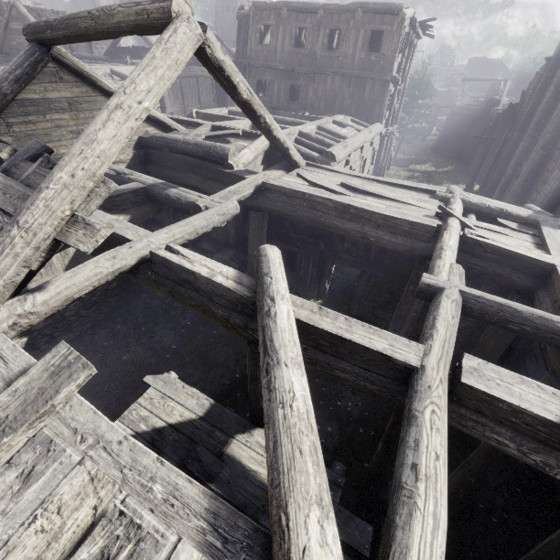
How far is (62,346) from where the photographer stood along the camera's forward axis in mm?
2839

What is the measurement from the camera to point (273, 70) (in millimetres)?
18849

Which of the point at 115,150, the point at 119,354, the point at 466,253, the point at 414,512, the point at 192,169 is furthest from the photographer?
the point at 119,354

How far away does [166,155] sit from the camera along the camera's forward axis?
8953 millimetres

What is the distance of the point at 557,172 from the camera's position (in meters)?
12.1

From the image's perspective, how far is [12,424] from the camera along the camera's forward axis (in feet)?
7.88

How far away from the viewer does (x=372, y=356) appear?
353cm

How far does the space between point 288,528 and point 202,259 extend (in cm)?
367

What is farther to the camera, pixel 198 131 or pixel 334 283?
pixel 334 283

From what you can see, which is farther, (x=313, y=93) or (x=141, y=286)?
(x=313, y=93)

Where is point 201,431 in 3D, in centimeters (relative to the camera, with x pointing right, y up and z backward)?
(-147, -285, -548)

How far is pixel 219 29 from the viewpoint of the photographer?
56510mm

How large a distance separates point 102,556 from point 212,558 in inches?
27.1

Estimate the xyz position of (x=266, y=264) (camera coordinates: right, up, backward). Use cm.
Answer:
(-19, 21, -414)

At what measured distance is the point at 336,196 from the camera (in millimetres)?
7183

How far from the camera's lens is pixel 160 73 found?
4.15 metres

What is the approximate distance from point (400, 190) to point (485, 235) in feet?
9.10

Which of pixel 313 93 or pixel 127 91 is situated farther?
pixel 313 93

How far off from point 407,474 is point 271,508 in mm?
1170

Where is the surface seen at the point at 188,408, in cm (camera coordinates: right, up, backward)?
(-183, -257, -581)

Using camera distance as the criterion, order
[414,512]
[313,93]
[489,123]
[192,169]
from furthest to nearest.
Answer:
1. [489,123]
2. [313,93]
3. [192,169]
4. [414,512]

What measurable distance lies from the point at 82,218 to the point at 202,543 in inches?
149

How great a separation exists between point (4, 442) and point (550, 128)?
22.2 m
